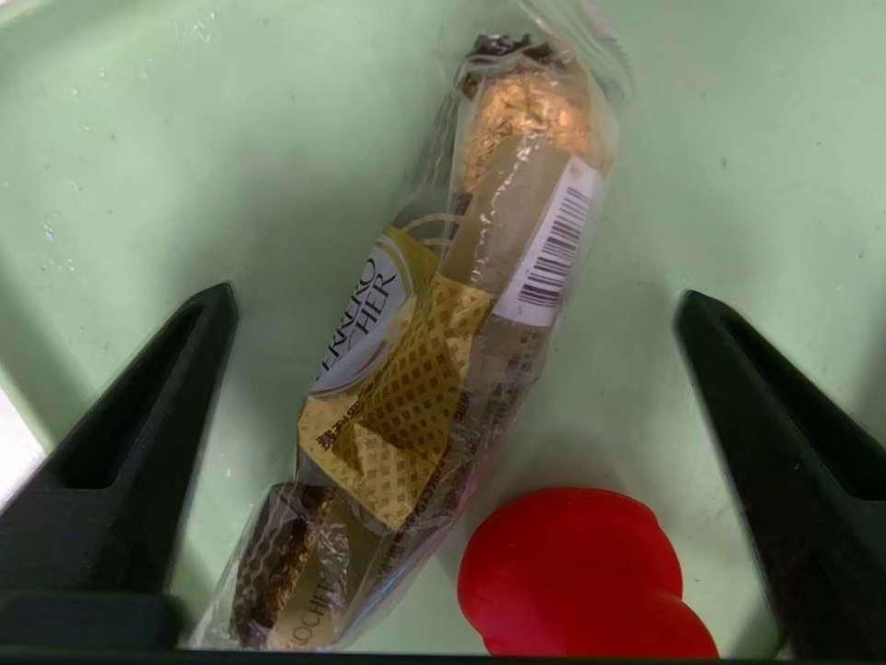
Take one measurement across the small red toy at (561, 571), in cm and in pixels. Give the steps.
Real span: about 4.5 cm
Edges: (460, 571), (680, 573)
Span in pixels = sqrt((680 - 460)^2 + (573 - 571)^2) = 220 px
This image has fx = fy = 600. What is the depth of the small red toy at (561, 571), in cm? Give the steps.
Distance = focal length * real span / span in pixels = 600 * 4.5 / 220 = 12.3 cm
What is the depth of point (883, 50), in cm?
12.4
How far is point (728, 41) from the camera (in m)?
0.121
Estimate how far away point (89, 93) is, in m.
0.116
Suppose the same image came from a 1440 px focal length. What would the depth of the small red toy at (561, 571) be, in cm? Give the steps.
Distance = focal length * real span / span in pixels = 1440 * 4.5 / 220 = 29.5 cm
